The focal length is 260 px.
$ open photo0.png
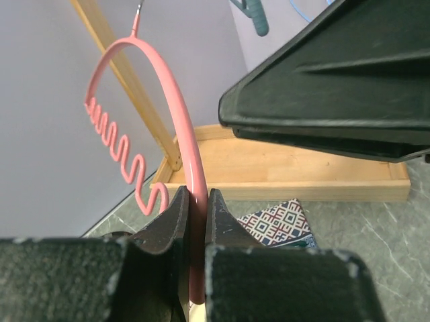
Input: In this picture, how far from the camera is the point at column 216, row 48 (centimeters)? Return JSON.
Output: {"estimate_cm": 77.7}
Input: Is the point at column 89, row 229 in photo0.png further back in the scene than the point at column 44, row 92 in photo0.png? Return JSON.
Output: {"estimate": true}
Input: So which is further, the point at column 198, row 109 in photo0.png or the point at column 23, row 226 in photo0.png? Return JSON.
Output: {"estimate": "point at column 198, row 109 in photo0.png"}
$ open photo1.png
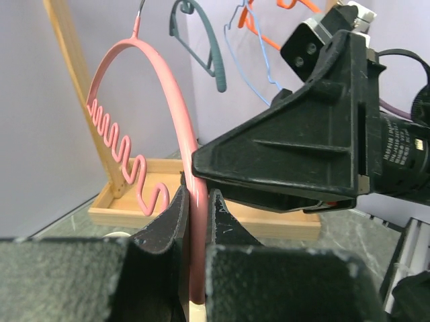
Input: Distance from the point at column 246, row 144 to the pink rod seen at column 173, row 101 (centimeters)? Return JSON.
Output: {"estimate_cm": 5.5}
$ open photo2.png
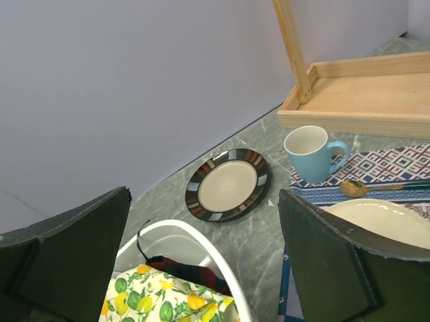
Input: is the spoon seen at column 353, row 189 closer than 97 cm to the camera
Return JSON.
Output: {"estimate": true}
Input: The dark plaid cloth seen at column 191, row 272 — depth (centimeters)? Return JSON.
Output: {"estimate_cm": 40.9}
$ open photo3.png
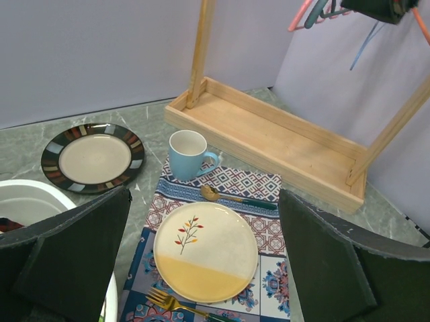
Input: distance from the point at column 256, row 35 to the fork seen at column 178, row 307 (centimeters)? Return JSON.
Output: {"estimate_cm": 79.4}
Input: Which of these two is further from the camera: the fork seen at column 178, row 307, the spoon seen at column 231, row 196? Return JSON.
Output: {"estimate": "spoon"}
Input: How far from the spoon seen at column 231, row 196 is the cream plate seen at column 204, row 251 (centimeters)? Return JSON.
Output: {"estimate_cm": 15.8}
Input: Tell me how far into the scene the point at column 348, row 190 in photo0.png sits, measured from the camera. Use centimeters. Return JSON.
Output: {"estimate_cm": 51.0}
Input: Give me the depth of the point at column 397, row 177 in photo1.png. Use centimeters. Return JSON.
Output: {"estimate_cm": 16.9}
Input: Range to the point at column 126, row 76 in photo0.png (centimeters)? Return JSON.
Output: {"estimate_cm": 58.0}
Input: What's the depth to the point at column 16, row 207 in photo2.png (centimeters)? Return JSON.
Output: {"estimate_cm": 66.6}
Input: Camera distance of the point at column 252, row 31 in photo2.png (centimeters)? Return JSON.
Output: {"estimate_cm": 68.2}
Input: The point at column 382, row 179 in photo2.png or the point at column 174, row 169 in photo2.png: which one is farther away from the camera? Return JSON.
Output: {"estimate": "point at column 174, row 169 in photo2.png"}
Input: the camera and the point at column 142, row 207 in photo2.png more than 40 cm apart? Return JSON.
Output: {"estimate": true}
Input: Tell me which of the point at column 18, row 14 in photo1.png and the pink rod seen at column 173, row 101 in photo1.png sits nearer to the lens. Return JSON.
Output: {"estimate": "pink rod seen at column 173, row 101 in photo1.png"}
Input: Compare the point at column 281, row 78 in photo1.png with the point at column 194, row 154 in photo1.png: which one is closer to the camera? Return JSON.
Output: {"estimate": "point at column 194, row 154 in photo1.png"}
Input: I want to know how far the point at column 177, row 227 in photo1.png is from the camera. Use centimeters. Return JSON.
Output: {"estimate_cm": 8.8}
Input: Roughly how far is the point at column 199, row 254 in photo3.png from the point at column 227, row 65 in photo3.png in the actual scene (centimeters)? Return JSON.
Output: {"estimate_cm": 62.8}
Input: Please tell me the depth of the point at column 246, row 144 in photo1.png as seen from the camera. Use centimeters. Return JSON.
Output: {"estimate_cm": 13.5}
